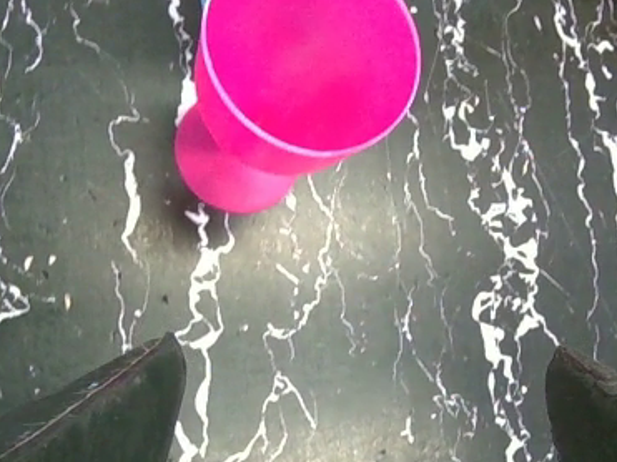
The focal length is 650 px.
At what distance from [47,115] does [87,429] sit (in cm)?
30.9

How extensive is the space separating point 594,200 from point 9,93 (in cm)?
39.2

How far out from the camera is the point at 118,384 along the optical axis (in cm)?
11.5

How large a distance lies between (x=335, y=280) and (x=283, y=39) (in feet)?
0.52

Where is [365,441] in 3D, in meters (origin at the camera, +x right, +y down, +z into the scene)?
(0.035, 0.132, 0.400)

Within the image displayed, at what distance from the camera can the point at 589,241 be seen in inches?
18.39

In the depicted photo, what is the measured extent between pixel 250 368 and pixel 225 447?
48mm

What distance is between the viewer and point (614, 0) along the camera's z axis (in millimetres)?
503

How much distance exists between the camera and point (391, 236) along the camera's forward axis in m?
0.42

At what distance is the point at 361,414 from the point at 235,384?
0.08m

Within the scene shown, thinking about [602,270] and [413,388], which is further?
[602,270]

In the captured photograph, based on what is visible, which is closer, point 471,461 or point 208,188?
point 208,188

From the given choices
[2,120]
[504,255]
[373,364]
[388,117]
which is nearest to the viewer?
[388,117]

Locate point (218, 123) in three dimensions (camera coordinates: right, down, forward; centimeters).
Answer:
(-3.4, -4.1, 26.1)

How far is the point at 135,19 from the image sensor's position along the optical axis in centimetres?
39.6

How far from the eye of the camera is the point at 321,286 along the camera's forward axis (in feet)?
1.33

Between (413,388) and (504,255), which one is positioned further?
(504,255)

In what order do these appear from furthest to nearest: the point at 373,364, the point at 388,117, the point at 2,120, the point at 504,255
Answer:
the point at 504,255
the point at 373,364
the point at 2,120
the point at 388,117

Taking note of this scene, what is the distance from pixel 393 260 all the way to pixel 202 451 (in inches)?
6.50

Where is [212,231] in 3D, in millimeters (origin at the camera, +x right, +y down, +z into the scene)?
(-56, 1, 391)

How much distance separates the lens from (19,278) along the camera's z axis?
0.36 meters

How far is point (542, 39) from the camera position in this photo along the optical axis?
1.568 ft

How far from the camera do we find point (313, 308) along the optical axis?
40.2cm
